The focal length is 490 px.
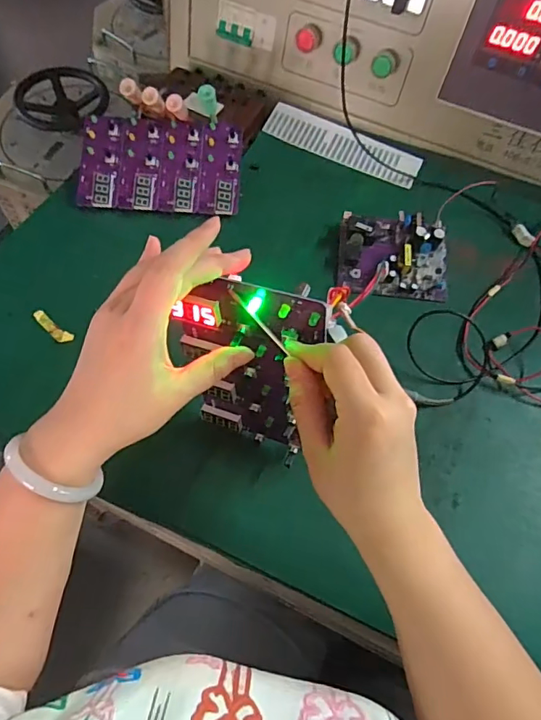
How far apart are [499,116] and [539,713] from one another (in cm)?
57.6

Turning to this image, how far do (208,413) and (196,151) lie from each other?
327 millimetres

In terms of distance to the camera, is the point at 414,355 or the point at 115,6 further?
the point at 115,6

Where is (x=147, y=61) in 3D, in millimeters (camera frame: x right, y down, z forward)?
(-247, -601, 993)

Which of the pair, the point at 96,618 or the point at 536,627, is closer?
the point at 536,627

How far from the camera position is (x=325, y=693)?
12.17 inches

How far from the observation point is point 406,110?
1.993 feet

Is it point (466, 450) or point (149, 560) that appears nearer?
point (466, 450)

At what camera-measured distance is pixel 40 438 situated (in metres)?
0.300

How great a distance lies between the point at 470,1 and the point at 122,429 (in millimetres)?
553

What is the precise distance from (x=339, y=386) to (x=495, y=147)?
47.4 centimetres

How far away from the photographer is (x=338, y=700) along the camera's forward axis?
304 mm

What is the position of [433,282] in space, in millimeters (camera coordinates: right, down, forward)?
(181, -87, 549)

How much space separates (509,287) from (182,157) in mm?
406

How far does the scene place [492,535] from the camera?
437mm

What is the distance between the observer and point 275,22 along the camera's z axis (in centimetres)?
61.0

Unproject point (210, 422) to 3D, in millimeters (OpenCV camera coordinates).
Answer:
(-55, 58, 458)

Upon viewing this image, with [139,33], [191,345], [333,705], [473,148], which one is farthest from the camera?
[139,33]

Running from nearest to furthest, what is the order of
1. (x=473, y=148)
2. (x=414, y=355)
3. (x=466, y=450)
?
1. (x=466, y=450)
2. (x=414, y=355)
3. (x=473, y=148)

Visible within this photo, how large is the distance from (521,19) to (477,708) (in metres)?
0.611

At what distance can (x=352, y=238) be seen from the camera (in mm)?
558

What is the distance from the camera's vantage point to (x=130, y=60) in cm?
100.1

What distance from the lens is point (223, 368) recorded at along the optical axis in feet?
1.060
